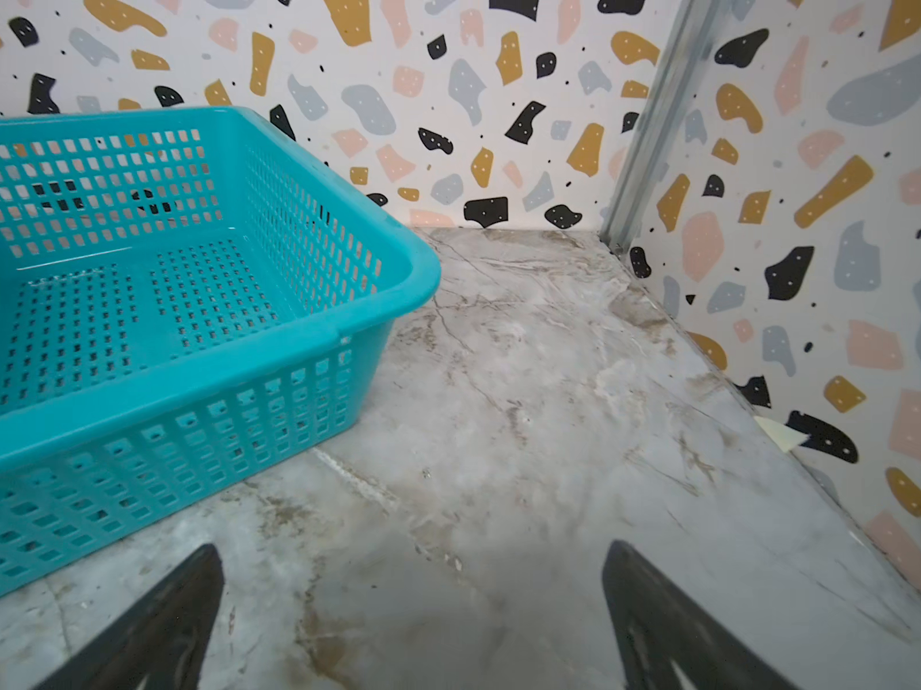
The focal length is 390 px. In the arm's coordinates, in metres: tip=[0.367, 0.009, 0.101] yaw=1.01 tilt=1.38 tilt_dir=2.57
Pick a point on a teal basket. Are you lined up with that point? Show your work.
Teal basket: pixel (140, 288)
Going straight down, the gripper lands at: (397, 674)
Error right in the image ≈ -0.217 m
Error up in the image ≈ 0.236 m
Image right, in the arm's axes = (cos(yaw), sin(yaw)) = (cos(1.01), sin(1.01)) = (0.532, 0.847)
Image up, in the arm's axes = (-sin(yaw), cos(yaw)) = (-0.847, 0.532)
Move = error right × image right + error up × image up = -0.217 × (0.532, 0.847) + 0.236 × (-0.847, 0.532) = (-0.315, -0.058) m
New position = tip + move = (0.367, 0.009) + (-0.315, -0.058) = (0.052, -0.049) m
Distance to move = √((-0.315)² + (-0.058)²) = 0.320 m
Lined up (within 0.02 m)? 0.320 ≥ 0.02, so no
